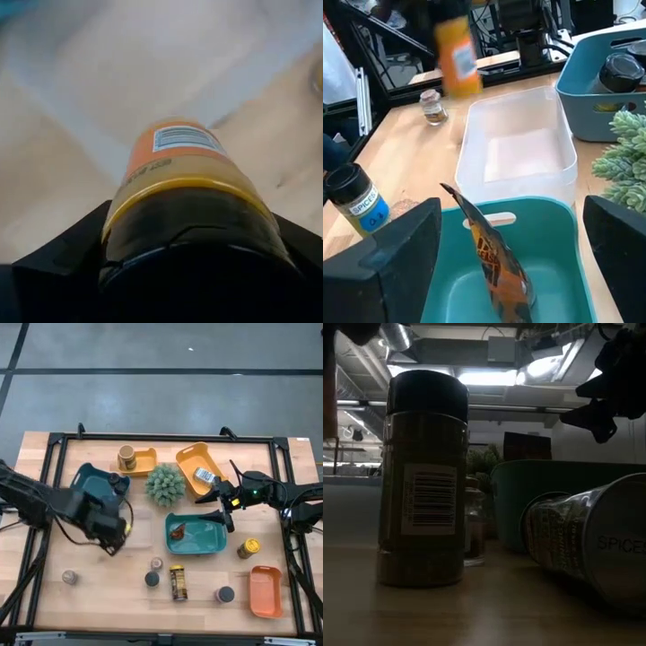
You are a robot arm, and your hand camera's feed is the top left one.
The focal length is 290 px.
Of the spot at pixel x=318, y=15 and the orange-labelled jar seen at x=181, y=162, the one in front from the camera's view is the orange-labelled jar seen at x=181, y=162.
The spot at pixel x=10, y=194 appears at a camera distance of 25.6cm.
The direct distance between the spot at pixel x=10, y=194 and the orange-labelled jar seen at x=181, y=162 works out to 22.7cm.
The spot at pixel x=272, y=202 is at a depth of 29.7cm.
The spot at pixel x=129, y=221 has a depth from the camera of 6.6cm.
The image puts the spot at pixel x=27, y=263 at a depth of 5.9cm.
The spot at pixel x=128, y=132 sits 25.6cm from the camera.
